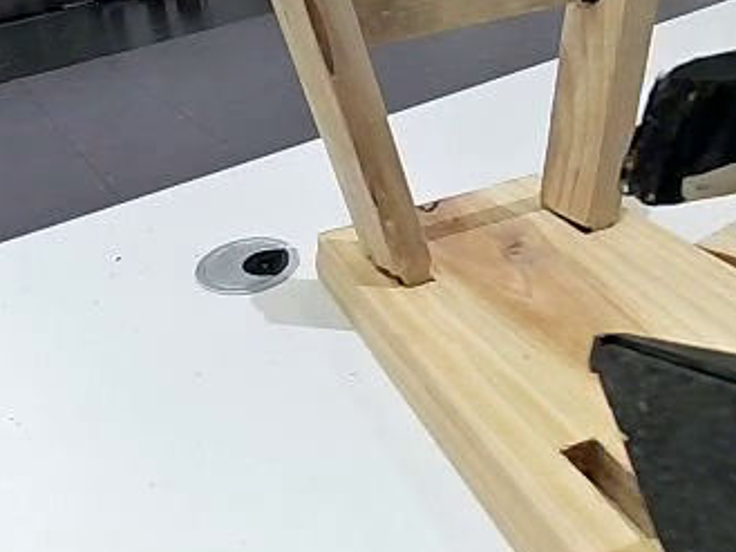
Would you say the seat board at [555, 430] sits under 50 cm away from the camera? Yes.
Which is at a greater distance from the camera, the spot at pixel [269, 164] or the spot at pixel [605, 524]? The spot at pixel [269, 164].
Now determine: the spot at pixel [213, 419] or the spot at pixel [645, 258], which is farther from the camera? The spot at pixel [645, 258].
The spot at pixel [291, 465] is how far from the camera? Approx. 25.7 cm.
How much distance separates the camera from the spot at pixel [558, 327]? Approx. 28.8 cm.
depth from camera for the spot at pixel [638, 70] Approx. 32.6 cm.
